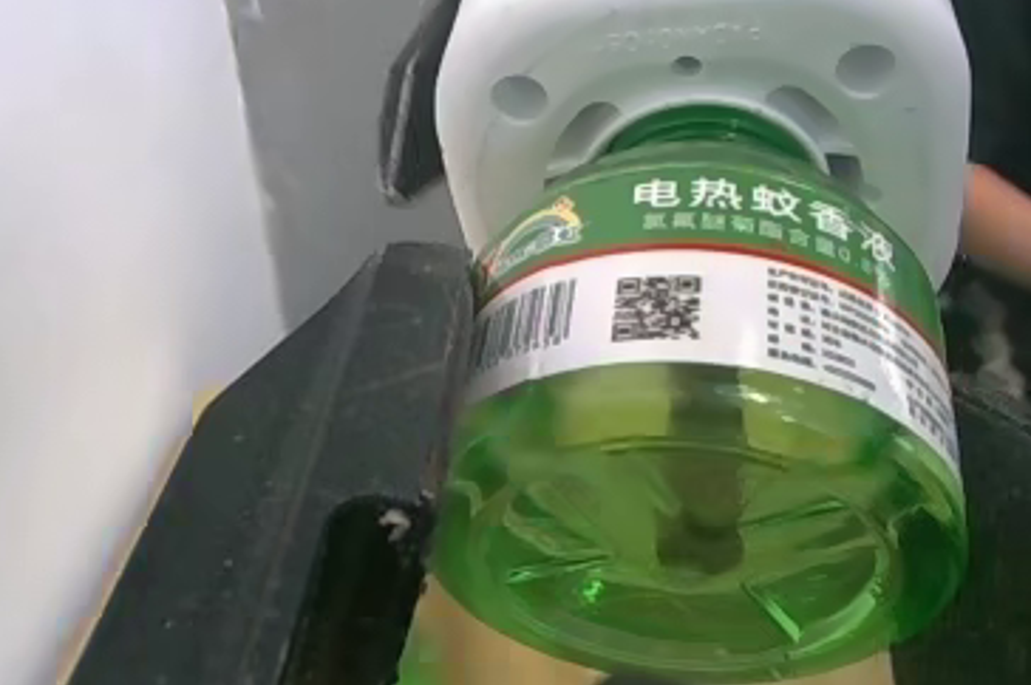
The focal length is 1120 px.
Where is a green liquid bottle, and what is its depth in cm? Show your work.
Pixel: (703, 491)
Endpoints: (474, 362), (954, 431)
Apparent size = √((954 - 474)² + (431 - 362)²) = 485 px
True size ≈ 3.3 cm
Depth = focal length · true size / apparent size = 1120 · 3.3 / 485 = 7.6 cm
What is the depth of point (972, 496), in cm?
7.9
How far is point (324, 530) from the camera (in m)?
0.06
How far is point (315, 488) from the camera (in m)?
0.06
